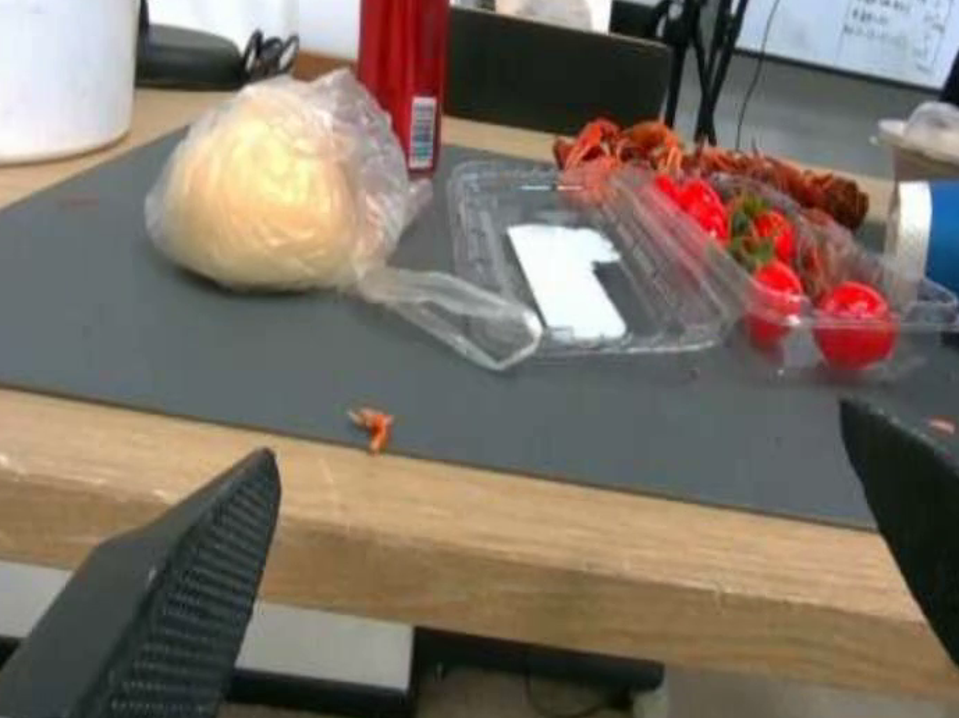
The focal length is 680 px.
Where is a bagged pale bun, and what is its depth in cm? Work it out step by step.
Location: (251, 205)
Edge pixels: (157, 184), (351, 190)
Apparent size = sqrt((351 - 157)**2 + (190 - 184)**2) = 194 px
Physical size ~ 7.9 cm
Depth = focal length * physical size / apparent size = 680 * 7.9 / 194 = 27.7 cm
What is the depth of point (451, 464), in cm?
20.7
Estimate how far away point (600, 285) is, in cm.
32.5
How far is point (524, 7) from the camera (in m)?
0.659
